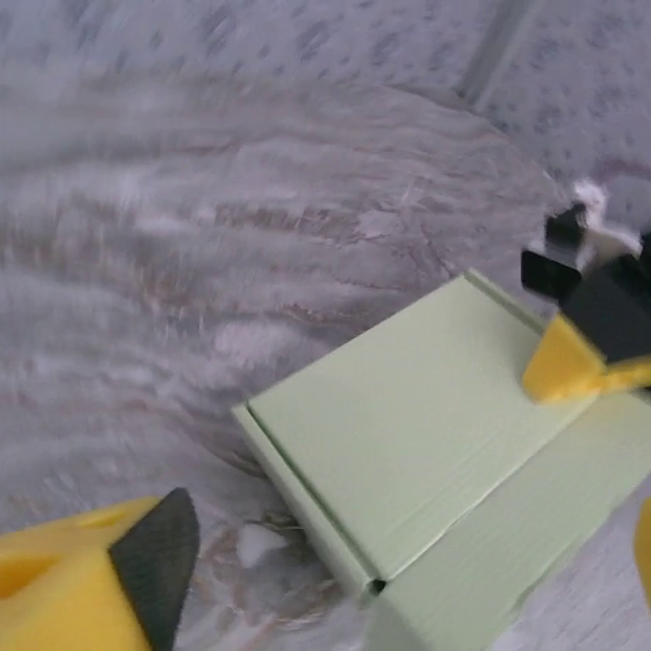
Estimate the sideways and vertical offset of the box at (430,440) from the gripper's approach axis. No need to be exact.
0.01 m right / 0.07 m down

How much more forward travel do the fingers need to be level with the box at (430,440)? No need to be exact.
0.12 m

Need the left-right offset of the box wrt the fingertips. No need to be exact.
0.01 m right

